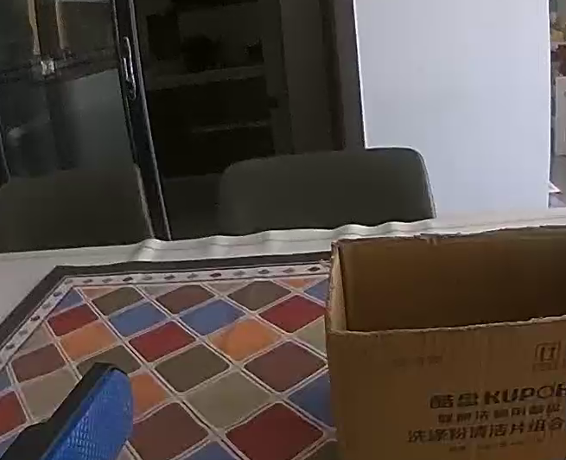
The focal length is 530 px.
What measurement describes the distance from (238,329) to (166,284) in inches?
7.38

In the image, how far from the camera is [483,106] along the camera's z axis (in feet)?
4.920

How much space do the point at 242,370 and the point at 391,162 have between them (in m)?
0.498

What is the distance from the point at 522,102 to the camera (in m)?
1.481

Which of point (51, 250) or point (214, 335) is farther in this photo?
point (51, 250)

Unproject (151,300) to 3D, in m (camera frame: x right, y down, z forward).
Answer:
(-0.186, 0.099, 0.729)

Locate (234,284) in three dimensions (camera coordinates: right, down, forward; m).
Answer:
(-0.069, 0.077, 0.746)

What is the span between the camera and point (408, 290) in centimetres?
46.4

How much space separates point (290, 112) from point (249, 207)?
964 mm

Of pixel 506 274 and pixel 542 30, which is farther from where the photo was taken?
pixel 542 30

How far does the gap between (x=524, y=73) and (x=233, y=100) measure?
1.148 meters

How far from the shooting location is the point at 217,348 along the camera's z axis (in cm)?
59.7

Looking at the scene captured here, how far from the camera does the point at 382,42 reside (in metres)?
1.462

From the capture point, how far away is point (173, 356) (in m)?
0.593

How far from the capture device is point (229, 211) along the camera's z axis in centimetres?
93.0

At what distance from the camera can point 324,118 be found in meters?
1.728

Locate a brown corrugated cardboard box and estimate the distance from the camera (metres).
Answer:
(488, 355), 0.316 metres

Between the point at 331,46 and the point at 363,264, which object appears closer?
the point at 363,264
